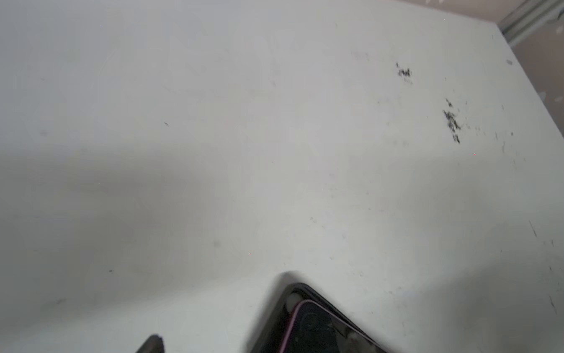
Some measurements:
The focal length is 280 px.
| the black phone case distance from lens | 19.7 centimeters. |
| depth reading for the point at (318, 148) | 29.2 centimeters. |
| 3D dist the point at (361, 245) to the point at (427, 281) | 7.9 centimeters. |
